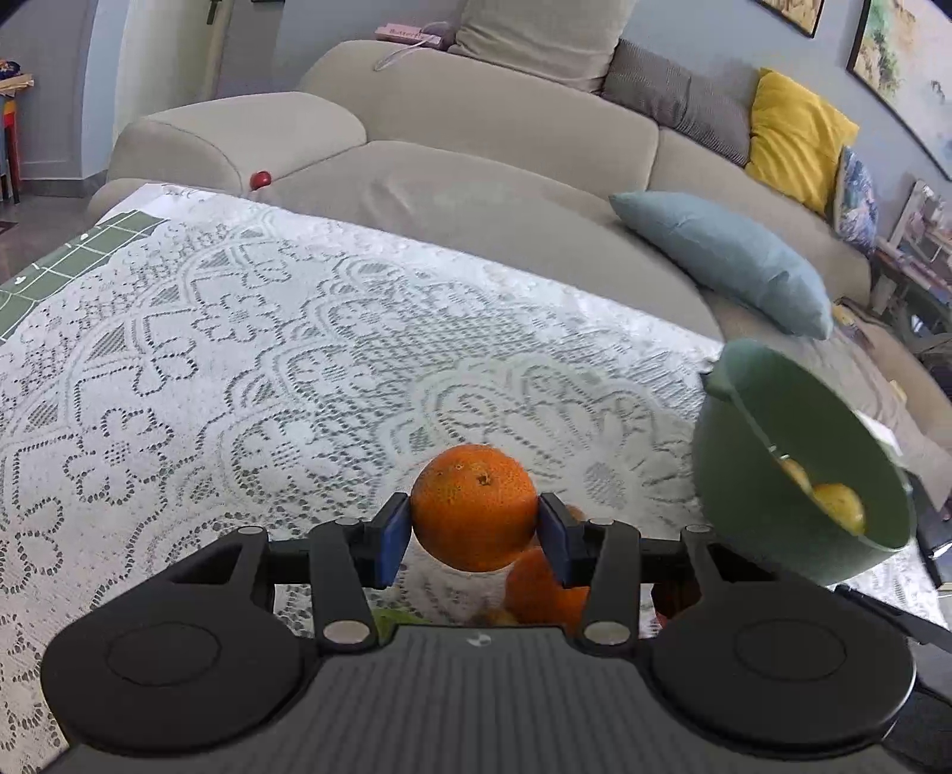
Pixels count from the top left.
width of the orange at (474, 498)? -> 4.1 centimetres.
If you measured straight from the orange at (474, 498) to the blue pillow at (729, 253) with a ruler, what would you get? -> 69.2 centimetres.
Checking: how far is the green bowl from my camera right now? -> 31.7 centimetres.
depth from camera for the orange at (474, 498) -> 13.8 centimetres.
